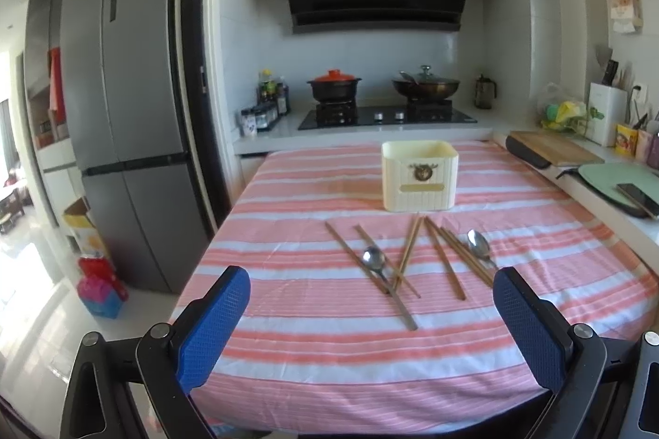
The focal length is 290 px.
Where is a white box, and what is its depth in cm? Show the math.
Position in the image: (420, 171)
Opposite edges: (382, 176), (456, 175)
Size in pixels = √((456 − 382)² + (176 − 175)²) = 74 px
Real size ≈ 15.9 cm
Distance = focal length × real size ÷ size in pixels = 290 × 15.9 ÷ 74 = 62.3 cm
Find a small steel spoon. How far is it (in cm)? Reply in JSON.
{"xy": [373, 259], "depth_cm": 47.0}
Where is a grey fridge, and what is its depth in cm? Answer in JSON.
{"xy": [171, 204], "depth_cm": 104.6}
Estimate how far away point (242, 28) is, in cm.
107.6
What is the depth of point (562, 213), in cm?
58.1
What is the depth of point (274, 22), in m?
1.333
